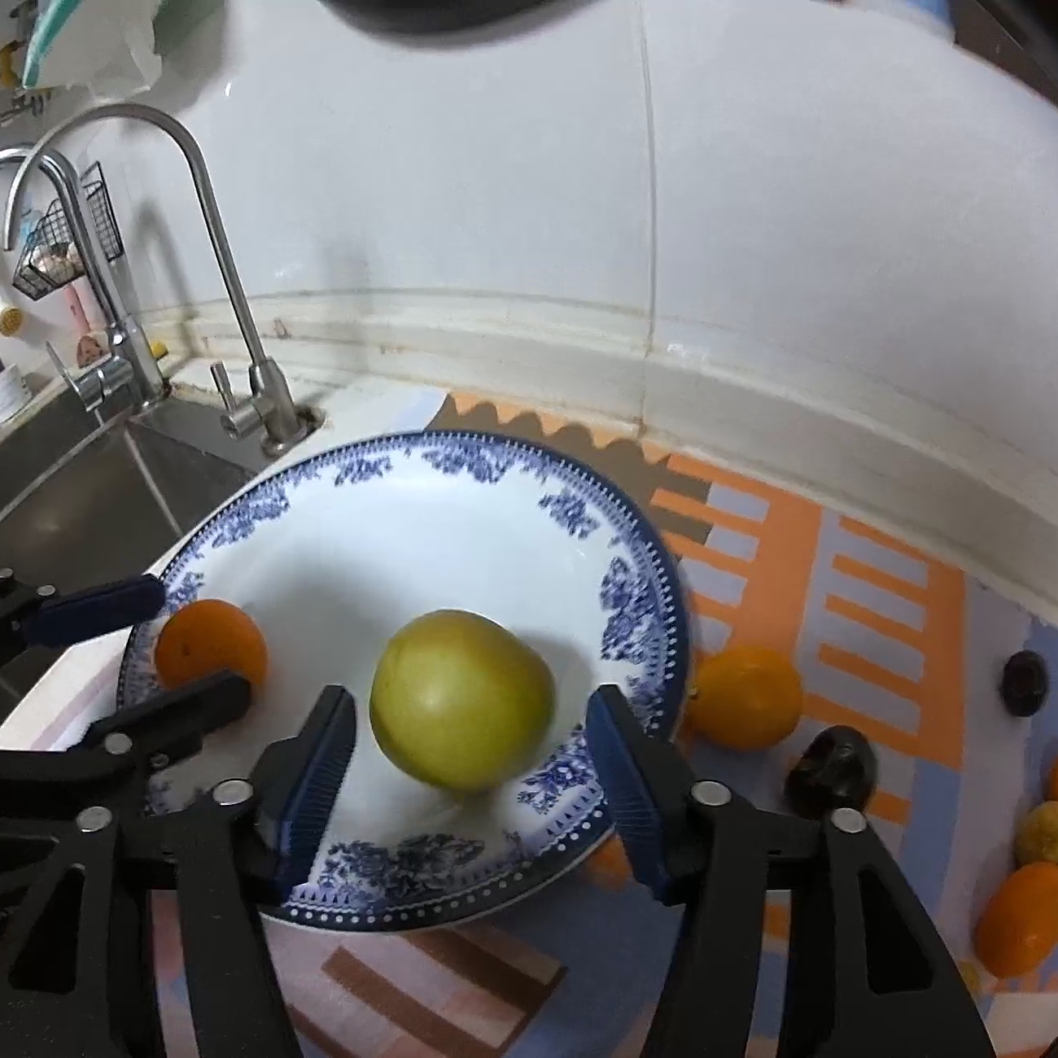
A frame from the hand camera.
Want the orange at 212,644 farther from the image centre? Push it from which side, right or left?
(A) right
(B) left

(A)

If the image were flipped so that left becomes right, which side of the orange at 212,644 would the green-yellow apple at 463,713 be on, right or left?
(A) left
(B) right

(A)

